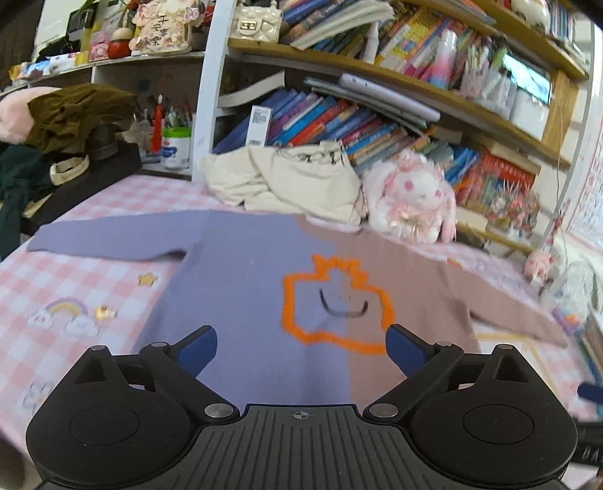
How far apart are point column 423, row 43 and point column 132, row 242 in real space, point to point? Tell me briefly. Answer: Close to 28.0 inches.
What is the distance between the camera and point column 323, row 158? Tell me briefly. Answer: Maybe 23.1 inches.
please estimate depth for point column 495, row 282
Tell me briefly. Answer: Around 19.5 inches.
